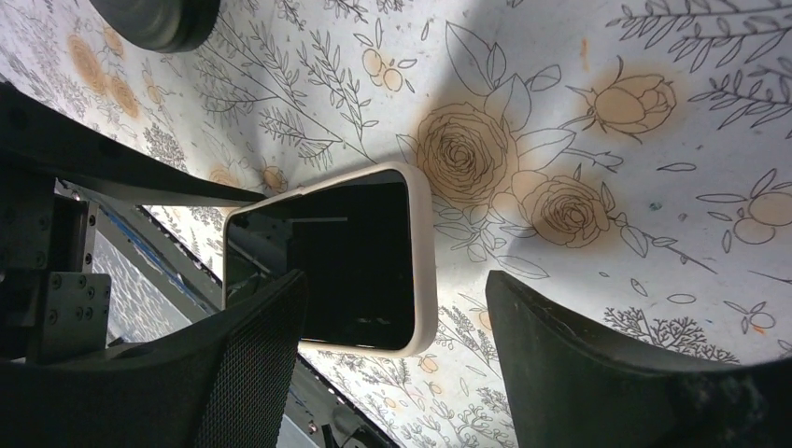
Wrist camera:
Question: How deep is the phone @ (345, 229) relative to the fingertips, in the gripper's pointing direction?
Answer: 2.3 cm

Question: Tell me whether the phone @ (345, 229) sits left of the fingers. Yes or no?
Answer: yes

